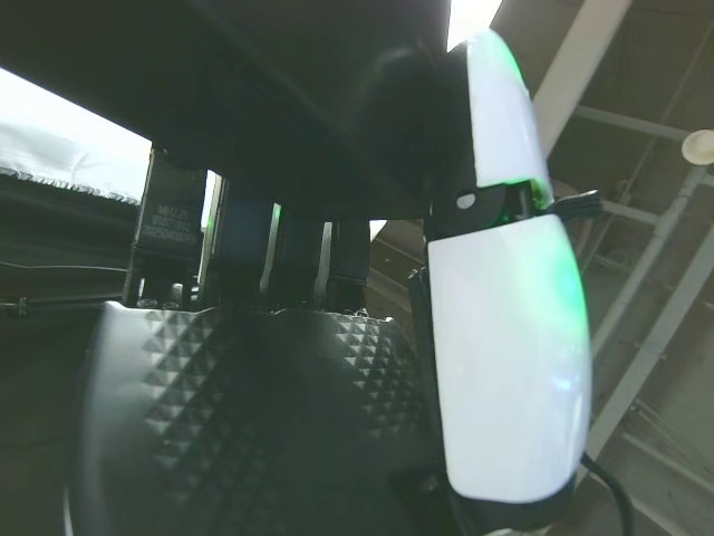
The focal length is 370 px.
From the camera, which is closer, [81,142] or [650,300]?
[81,142]

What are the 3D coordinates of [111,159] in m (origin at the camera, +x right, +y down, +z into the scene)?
(-0.263, -0.138, 0.373)

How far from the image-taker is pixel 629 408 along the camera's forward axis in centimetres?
203.1

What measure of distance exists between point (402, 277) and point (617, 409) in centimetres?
134.7

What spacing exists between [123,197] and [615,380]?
2.343 m

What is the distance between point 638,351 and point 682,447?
65.8 centimetres

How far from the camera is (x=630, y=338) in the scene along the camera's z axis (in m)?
1.980

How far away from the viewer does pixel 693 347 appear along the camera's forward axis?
6.614ft

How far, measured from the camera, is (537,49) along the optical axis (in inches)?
72.41

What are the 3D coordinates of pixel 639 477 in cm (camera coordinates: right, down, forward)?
(154.7, 104.4, 205.9)

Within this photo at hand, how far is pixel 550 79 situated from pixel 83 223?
204.1cm

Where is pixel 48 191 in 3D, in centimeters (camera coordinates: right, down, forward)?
(-31.6, -10.1, 35.6)

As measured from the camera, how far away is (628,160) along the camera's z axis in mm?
1976

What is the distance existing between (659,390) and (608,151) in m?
1.364

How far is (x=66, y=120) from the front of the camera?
33.1 centimetres

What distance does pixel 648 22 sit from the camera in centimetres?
227.9

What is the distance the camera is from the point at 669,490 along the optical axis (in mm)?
2026

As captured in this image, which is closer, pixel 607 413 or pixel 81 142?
pixel 81 142

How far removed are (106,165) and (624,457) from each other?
2.653m

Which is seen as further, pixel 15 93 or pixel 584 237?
pixel 584 237

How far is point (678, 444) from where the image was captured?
201.3 centimetres
